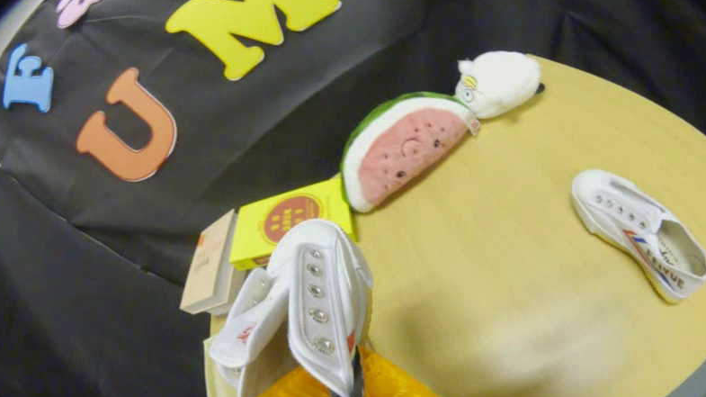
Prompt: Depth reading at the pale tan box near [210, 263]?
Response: about 23.5 inches

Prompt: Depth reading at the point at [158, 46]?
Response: about 19.5 inches

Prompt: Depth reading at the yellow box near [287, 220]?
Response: about 22.7 inches

